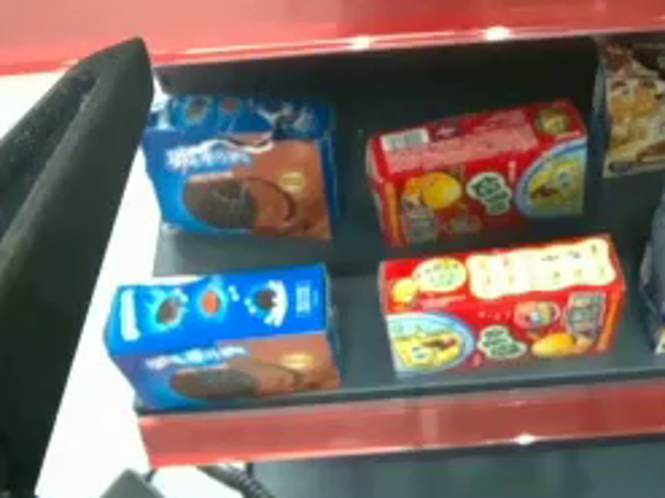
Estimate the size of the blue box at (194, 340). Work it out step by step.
True size ≈ 12.0 cm
Edge pixels: (109, 350), (329, 325)
Size in the image = √((329 - 109)² + (350 - 325)²) = 221 px
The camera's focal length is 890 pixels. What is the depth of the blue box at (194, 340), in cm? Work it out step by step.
Depth = focal length × true size / size in the image = 890 × 12.0 / 221 = 48.3 cm
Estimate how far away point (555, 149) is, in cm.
54.2
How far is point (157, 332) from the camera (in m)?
0.48
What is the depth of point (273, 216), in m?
0.58
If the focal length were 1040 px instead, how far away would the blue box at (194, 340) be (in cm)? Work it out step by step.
Depth = focal length × true size / size in the image = 1040 × 12.0 / 221 = 56.5 cm
